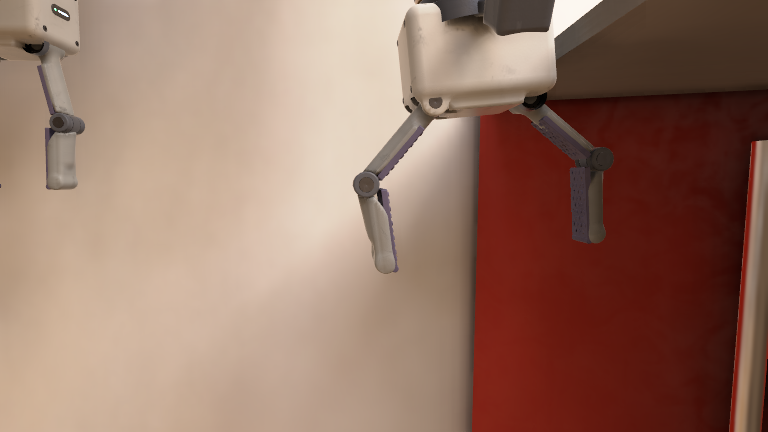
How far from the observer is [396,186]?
440 mm

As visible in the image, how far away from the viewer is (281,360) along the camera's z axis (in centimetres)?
45.1

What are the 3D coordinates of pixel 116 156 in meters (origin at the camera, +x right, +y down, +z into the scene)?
(-0.275, -0.061, 0.429)

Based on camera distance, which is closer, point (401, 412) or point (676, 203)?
point (676, 203)

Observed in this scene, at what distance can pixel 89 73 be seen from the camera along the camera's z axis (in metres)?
0.421

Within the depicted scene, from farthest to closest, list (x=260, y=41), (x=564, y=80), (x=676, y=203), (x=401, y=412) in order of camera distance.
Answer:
(x=401, y=412) → (x=260, y=41) → (x=676, y=203) → (x=564, y=80)

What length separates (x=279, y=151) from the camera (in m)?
0.434

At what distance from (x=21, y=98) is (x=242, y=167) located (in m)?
0.230

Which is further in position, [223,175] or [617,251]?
[223,175]

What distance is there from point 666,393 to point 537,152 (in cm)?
25.3

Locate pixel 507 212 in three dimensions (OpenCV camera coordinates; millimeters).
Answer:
(124, -4, 419)

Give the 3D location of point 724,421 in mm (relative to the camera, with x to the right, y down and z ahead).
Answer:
(305, 184, 373)

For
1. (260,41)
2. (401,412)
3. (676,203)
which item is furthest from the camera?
(401,412)

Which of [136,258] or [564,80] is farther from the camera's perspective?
[136,258]

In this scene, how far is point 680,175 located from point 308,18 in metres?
0.382

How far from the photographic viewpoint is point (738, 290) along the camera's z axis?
36.3cm

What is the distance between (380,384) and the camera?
0.457m

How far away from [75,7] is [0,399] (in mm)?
412

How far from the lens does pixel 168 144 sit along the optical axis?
0.429 metres

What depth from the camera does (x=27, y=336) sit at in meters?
0.440

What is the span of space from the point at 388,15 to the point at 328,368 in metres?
0.377

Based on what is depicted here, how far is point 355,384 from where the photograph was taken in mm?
456

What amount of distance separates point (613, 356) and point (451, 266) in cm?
17.4
